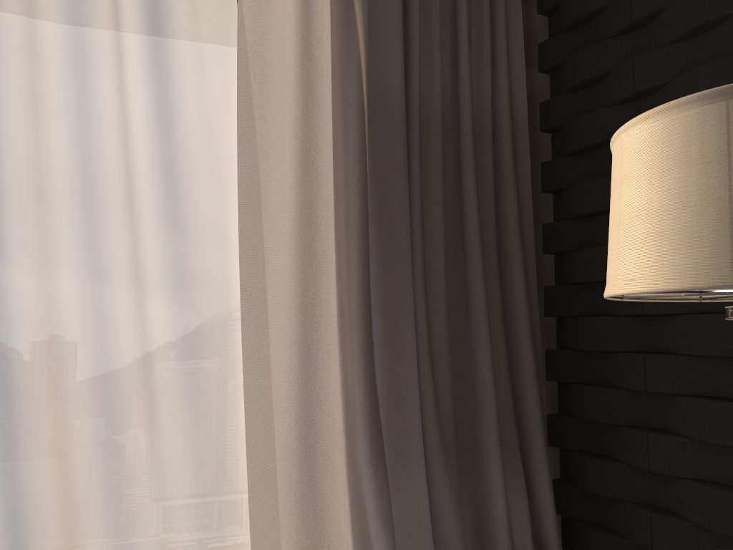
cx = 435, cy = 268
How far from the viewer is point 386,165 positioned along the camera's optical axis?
1.76 meters

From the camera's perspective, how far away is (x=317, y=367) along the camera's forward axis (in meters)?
1.55

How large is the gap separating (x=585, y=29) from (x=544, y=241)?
2.16 feet

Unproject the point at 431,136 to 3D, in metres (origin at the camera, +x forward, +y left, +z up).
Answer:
(1.89, 0.01, 0.40)

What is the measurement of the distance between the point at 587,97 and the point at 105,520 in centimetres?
167

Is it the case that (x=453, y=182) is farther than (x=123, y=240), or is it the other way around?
(x=453, y=182)

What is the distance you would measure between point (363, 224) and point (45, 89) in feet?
2.45

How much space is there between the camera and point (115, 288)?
1.34 m

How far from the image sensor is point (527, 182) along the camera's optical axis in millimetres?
2096

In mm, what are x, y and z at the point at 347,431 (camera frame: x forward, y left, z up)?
(1641, 230, -424)

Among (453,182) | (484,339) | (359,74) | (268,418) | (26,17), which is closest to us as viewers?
(26,17)

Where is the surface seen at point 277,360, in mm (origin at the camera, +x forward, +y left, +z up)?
(1551, 390, -226)

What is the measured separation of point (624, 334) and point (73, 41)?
4.93ft

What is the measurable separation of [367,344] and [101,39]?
2.96 feet

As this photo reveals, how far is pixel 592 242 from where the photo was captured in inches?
73.5

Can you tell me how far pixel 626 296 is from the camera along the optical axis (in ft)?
3.28

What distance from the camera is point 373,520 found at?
152 cm

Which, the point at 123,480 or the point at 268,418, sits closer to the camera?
the point at 123,480

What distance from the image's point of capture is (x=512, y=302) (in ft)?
6.49

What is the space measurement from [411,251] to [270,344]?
1.52 feet

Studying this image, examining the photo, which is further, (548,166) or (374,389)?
(548,166)

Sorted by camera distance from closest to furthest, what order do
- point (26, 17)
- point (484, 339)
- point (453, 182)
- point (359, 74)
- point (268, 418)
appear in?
point (26, 17), point (268, 418), point (359, 74), point (484, 339), point (453, 182)

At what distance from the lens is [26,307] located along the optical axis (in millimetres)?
1233
